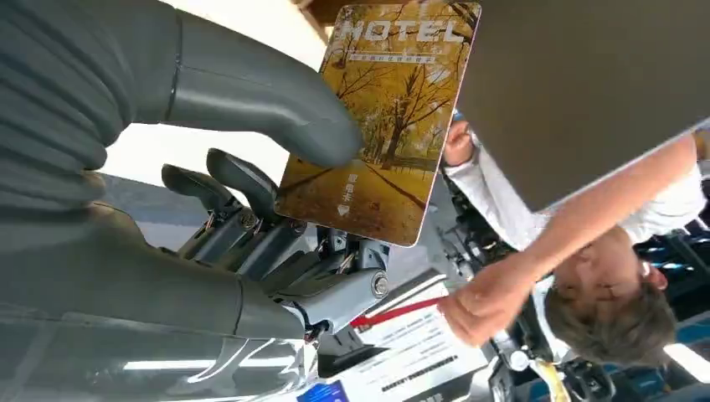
Of the spot at (596, 152) and the spot at (549, 26), which sits deeper in the scene?
The spot at (549, 26)
Not the pixel distance, the real one: how far is the spot at (549, 26) from the spot at (507, 377) (centimeters)? Roughly is fine. Spell it out.
Four hundred sixty-one centimetres
How far apart, point to point, are the spot at (596, 152) and the spot at (631, 18) (centimeters)? Roughly is fine. Spell it out.
Eleven centimetres
